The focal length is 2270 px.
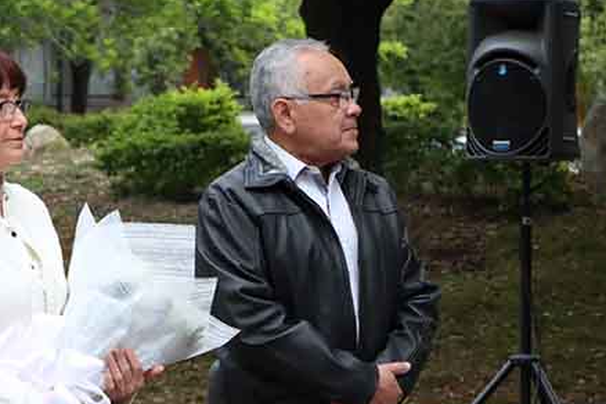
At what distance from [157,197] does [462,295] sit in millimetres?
5940

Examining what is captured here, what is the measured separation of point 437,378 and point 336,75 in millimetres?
10787

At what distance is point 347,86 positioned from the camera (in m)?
5.81

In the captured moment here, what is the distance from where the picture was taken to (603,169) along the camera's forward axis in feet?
83.7

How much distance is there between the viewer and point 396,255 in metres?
5.82

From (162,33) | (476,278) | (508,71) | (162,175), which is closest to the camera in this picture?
(508,71)

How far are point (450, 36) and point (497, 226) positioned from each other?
32.9 metres

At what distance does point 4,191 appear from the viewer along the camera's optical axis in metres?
5.48

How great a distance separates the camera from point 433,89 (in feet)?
181

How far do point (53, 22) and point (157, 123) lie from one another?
53.9 feet

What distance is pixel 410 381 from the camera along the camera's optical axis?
577 cm

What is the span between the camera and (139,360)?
531 centimetres

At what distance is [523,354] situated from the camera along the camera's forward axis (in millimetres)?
10960

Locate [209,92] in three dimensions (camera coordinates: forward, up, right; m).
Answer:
(30.52, 1.47, -1.25)

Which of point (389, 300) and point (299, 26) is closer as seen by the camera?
point (389, 300)

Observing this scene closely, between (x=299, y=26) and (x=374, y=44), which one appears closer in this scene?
(x=374, y=44)

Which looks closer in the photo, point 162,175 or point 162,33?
point 162,175

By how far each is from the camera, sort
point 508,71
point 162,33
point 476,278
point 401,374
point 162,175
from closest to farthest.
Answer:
point 401,374, point 508,71, point 476,278, point 162,175, point 162,33

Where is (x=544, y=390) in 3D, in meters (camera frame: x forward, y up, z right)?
(10.50, -0.88, 1.12)

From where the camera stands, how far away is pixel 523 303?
11024mm

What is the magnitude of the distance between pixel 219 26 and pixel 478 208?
83.2ft

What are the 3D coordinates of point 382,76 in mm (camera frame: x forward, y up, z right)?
(53322, 2938, 1866)

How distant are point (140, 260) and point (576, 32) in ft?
22.8
